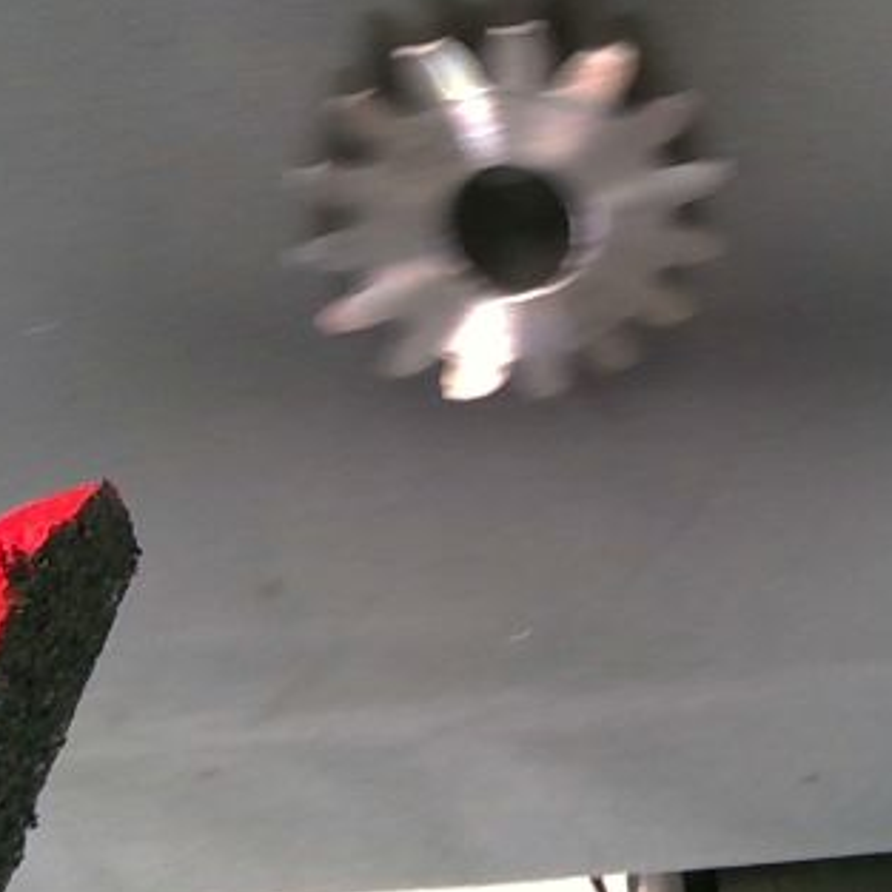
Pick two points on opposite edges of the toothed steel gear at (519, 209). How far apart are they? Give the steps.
Actual span: about 3.6 cm
Opposite edges: (317, 209), (682, 209)
Span in the image = 682 - 317 = 365 px
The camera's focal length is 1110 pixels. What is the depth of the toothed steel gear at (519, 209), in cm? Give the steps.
Depth = focal length * actual span / span in the image = 1110 * 3.6 / 365 = 10.9 cm
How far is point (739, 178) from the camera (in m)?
0.137
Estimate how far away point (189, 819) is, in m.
0.195
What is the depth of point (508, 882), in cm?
21.4
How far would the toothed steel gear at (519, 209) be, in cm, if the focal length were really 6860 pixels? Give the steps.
Depth = focal length * actual span / span in the image = 6860 * 3.6 / 365 = 67.7 cm
